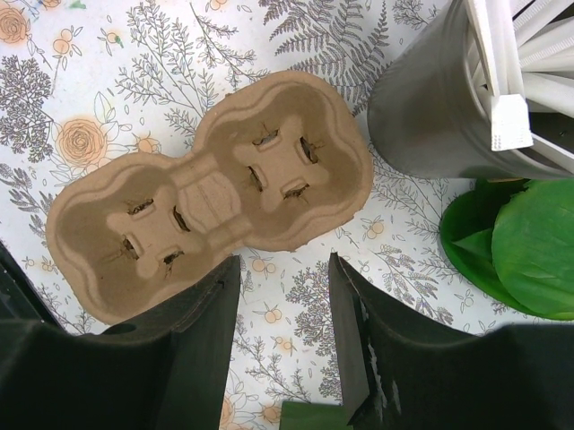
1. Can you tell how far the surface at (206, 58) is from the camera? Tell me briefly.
0.285m.
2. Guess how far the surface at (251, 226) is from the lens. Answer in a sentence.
The camera is 0.239m from the surface at (251, 226).
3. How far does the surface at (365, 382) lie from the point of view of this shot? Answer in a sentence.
It's about 0.081m away.
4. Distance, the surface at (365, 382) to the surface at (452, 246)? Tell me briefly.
~0.237m
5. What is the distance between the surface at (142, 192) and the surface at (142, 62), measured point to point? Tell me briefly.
About 0.116m, straight-line.
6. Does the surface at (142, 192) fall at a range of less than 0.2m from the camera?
no
